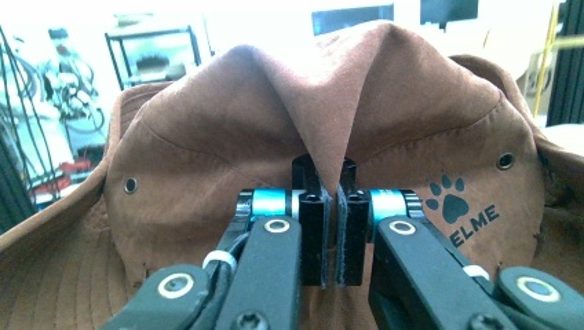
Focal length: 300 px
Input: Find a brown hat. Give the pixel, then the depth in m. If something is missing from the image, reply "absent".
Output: column 207, row 158, 0.14 metres
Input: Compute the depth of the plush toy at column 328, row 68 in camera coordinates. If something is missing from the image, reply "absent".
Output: absent
